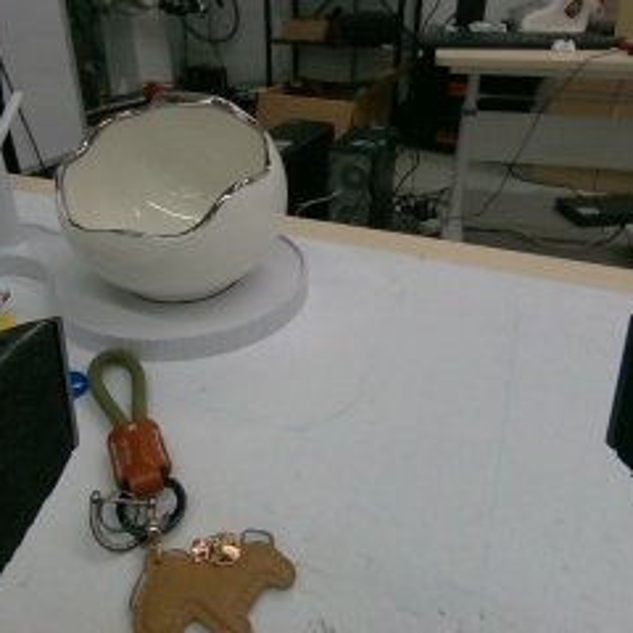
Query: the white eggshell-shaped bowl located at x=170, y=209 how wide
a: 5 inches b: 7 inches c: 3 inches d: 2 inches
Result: a
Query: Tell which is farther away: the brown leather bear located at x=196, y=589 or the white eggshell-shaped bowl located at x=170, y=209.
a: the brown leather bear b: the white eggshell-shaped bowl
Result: b
